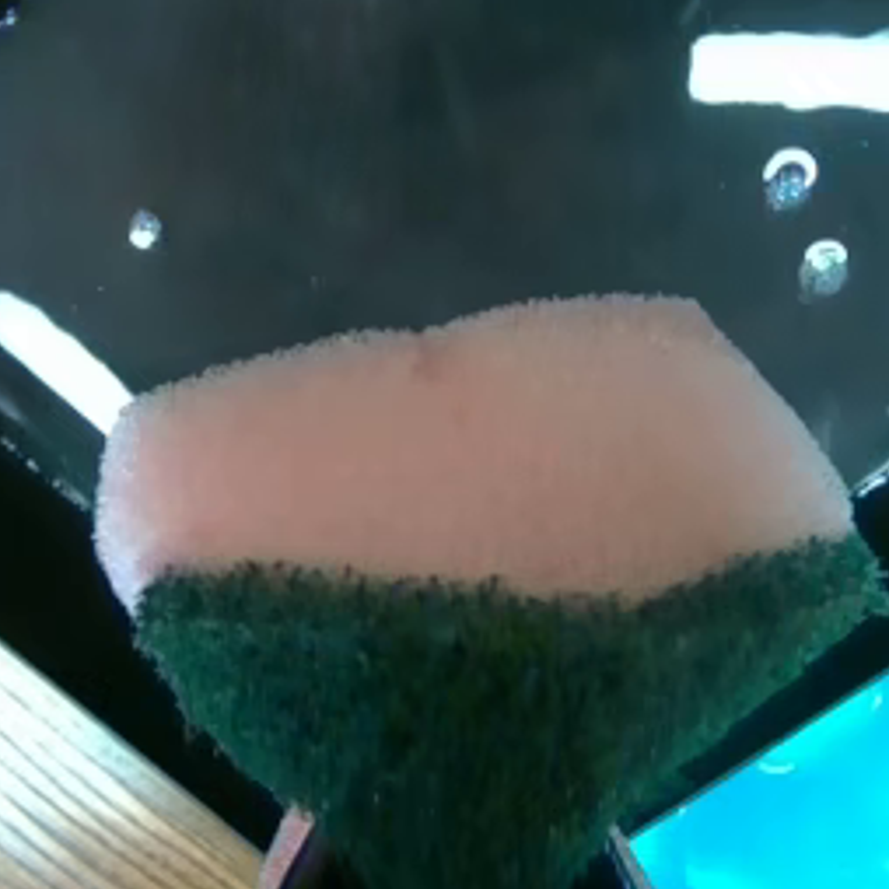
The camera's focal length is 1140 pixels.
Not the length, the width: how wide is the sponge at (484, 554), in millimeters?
46
